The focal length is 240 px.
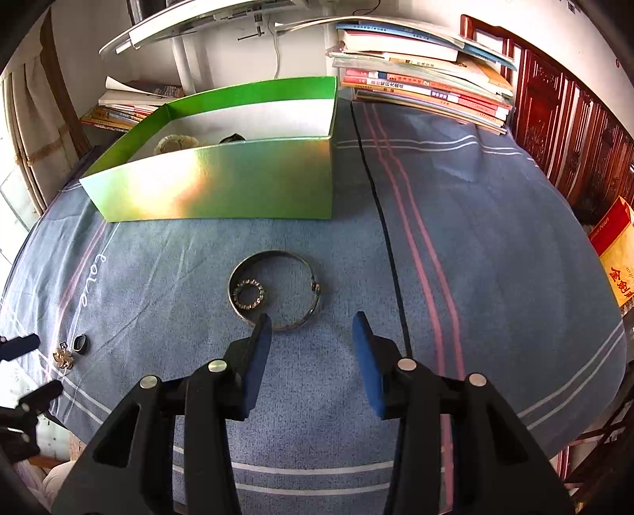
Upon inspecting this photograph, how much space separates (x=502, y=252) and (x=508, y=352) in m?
0.090

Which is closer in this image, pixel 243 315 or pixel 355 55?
pixel 243 315

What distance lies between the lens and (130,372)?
0.125 meters

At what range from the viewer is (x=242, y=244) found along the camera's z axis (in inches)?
7.42

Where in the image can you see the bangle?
[275,294]

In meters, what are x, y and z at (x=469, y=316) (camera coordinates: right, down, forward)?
(0.106, 0.040, 0.138)

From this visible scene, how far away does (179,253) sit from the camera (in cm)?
18.8

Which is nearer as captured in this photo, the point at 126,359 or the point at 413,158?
the point at 126,359

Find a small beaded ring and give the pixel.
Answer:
[248,293]

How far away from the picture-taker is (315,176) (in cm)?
16.0

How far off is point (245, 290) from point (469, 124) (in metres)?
0.392

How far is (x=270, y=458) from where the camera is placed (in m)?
0.098

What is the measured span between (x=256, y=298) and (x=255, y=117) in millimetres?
277

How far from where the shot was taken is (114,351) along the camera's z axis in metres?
0.134

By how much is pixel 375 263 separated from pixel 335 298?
0.130ft

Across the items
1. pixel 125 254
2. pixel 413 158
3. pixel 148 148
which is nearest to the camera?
pixel 125 254

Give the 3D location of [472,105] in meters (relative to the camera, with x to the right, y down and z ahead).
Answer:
(0.269, -0.256, 0.287)

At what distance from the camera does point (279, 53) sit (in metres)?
0.430

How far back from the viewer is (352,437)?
0.104 meters

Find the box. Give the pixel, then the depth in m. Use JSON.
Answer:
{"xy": [218, 190], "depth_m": 0.177}
